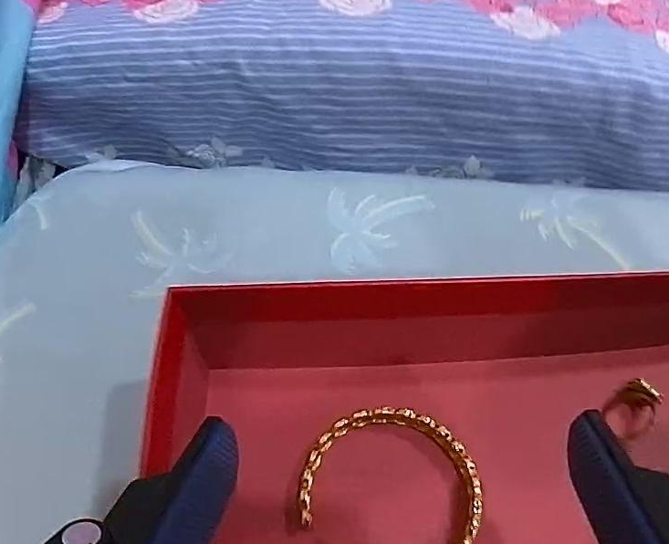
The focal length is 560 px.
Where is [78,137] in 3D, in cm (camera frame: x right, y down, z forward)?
(-15.0, -7.7, 29.5)

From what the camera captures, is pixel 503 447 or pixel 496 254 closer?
pixel 503 447

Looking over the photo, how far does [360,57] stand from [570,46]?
0.112 meters

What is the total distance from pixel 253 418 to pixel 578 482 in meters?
0.113

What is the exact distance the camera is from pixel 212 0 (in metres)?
0.281

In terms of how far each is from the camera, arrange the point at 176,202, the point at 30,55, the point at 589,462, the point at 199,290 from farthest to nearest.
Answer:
1. the point at 30,55
2. the point at 176,202
3. the point at 199,290
4. the point at 589,462

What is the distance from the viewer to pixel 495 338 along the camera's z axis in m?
0.181

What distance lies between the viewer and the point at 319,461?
0.572ft

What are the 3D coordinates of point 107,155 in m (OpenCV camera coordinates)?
(-0.133, -0.067, 0.303)

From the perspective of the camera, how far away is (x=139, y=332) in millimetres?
207

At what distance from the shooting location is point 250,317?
0.171 m

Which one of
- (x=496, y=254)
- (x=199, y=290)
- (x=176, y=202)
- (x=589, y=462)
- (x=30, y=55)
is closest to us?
(x=589, y=462)

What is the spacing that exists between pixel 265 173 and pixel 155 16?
11.6 centimetres

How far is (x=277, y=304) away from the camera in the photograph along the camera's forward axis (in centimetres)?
16.6

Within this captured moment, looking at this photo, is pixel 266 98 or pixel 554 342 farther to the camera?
pixel 266 98

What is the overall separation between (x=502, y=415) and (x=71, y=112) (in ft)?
0.883

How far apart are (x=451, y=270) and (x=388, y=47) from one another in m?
0.118

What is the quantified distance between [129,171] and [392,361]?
0.538ft

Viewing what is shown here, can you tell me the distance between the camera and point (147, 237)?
23.5 cm

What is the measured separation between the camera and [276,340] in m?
0.181

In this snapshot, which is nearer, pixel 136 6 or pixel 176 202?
pixel 176 202

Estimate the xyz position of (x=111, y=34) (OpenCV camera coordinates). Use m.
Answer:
(-0.124, -0.128, 0.270)

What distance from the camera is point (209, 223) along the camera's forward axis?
0.239m
